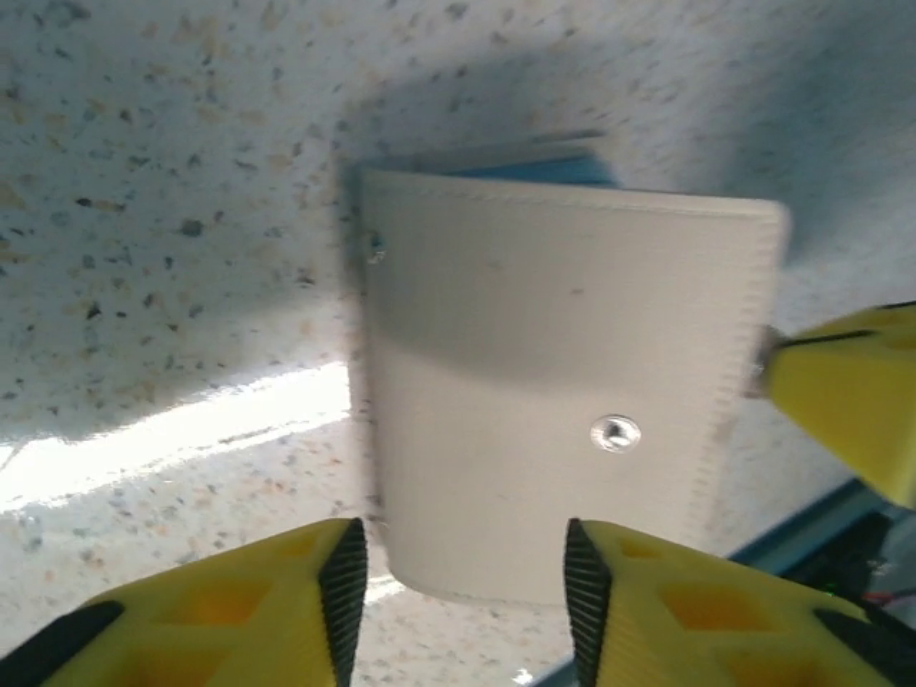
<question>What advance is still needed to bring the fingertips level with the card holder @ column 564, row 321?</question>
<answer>3.6 centimetres</answer>
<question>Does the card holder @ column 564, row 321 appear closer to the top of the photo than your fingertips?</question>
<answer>yes</answer>
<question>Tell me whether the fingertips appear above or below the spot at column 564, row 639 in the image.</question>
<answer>above</answer>
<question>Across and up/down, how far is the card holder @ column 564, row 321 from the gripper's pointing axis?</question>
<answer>2.0 centimetres to the right; 2.5 centimetres up</answer>
